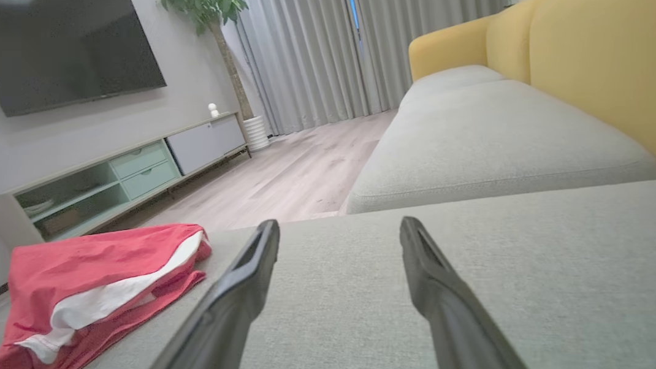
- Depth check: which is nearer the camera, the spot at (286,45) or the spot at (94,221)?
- The spot at (94,221).
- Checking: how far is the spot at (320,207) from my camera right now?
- Around 1.49 meters.
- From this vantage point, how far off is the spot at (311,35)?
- Around 3.59 meters.
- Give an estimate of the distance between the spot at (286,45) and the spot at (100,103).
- Around 2.18 meters.
